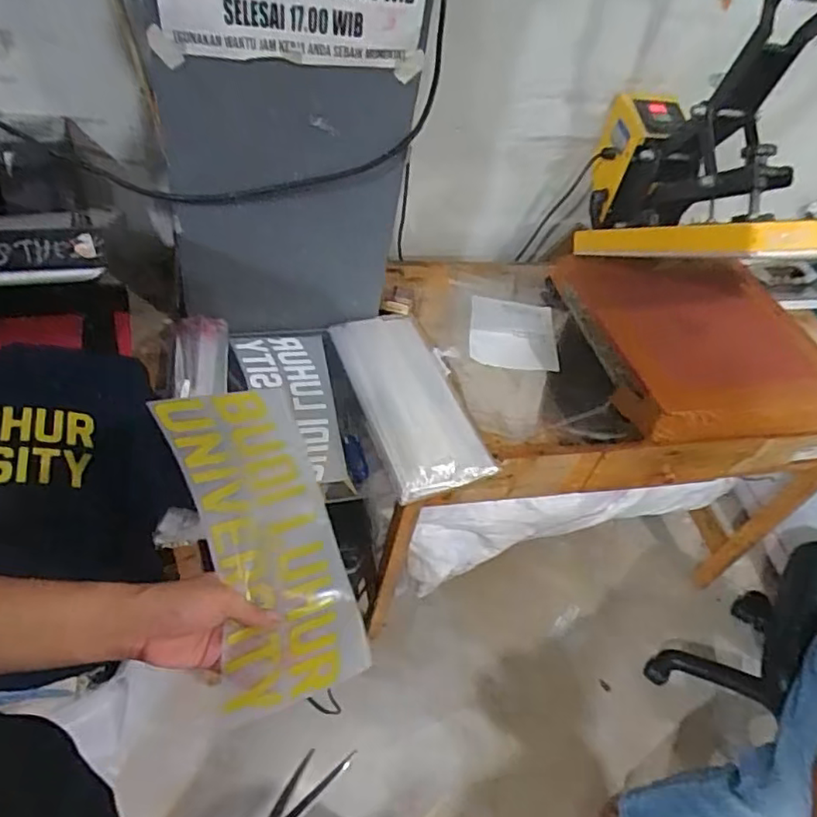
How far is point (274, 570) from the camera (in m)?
0.590
